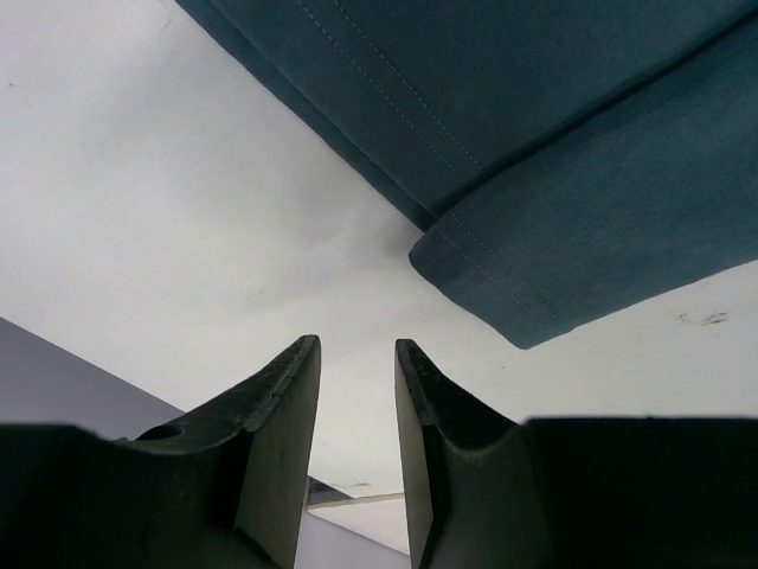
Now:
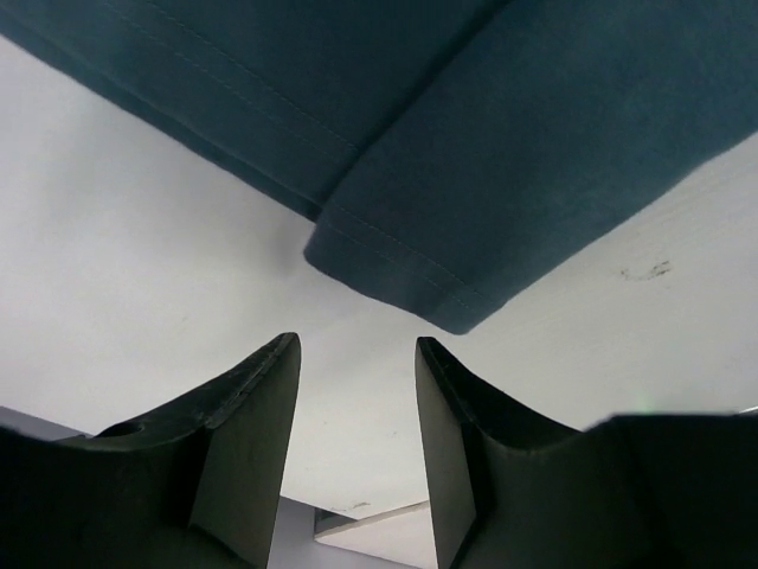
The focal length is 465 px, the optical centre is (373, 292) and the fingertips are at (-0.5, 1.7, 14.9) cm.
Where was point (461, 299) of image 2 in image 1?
[537, 319]
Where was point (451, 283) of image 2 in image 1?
[533, 304]
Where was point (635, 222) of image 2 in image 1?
[715, 277]
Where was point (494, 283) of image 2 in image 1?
[572, 310]
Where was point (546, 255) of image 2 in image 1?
[630, 294]
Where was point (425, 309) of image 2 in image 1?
[502, 323]
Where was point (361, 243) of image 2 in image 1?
[467, 257]
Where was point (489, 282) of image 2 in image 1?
[568, 309]
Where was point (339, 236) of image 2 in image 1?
[449, 247]
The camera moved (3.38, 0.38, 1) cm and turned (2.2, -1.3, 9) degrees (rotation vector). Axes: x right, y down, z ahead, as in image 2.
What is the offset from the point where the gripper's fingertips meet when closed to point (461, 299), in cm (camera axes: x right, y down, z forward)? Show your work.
Same point in image 1: (537, 319)
Lens distortion: small
With the camera's turn undone = (537, 319) rotated by (-2.2, 1.3, -9) degrees = (553, 310)
Parallax in x = 553 − 461 = 92 px
Pixels from centre = 553 − 373 = 180 px
Depth = (focal length × move right − pixels from centre × move ahead) / parallax = (465 × 3.38 − 180 × 1) / 92 = (1571.7 − 180) / 92 = 1391.7 / 92 = 15.1 cm
Right of the camera = (x − centre x) × depth / focal length = (461 − 373) × 15.1 / 465 = 2.9 cm
Down from the camera = (y − centre y) × depth / focal length = (299 − 292) × 15.1 / 465 = 0.2 cm
From the fingertips = (right, down, depth) − fingertips = (2.9, 0.2, 15.1) − (-0.5, 1.7, 14.9) = (3.4, -1.5, 0.2) cm
Is that point where the fingertips would close? maybe
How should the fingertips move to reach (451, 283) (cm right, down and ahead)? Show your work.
Same point in image 1: (533, 304)
Lens distortion: small
With the camera's turn undone = (533, 304) rotated by (-2.2, 1.3, -9) degrees = (546, 296)
Parallax in x = 546 − 451 = 95 px
Pixels from centre = 546 − 373 = 173 px
Depth = (focal length × move right − pixels from centre × move ahead) / parallax = (465 × 3.38 − 173 × 1) / 95 = (1571.7 − 173) / 95 = 1398.7 / 95 = 14.7 cm
Right of the camera = (x − centre x) × depth / focal length = (451 − 373) × 14.7 / 465 = 2.5 cm
Down from the camera = (y − centre y) × depth / focal length = (283 − 292) × 14.7 / 465 = -0.3 cm
From the fingertips = (right, down, depth) − fingertips = (2.5, -0.3, 14.7) − (-0.5, 1.7, 14.9) = (3.0, -2.0, -0.2) cm
Is that point where the fingertips would close? maybe
